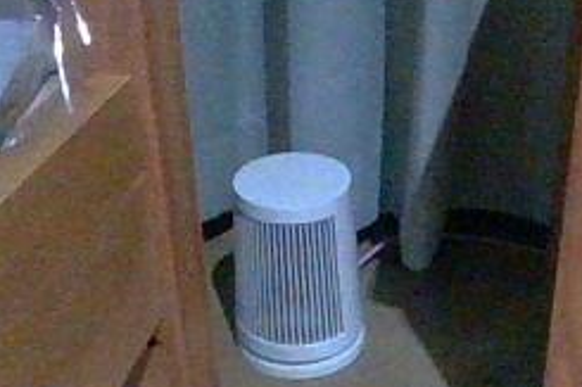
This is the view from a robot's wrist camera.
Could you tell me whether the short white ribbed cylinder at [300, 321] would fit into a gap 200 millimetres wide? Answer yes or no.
yes
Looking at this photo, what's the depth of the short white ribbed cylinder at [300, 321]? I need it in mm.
902
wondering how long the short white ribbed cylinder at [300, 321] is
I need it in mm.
219
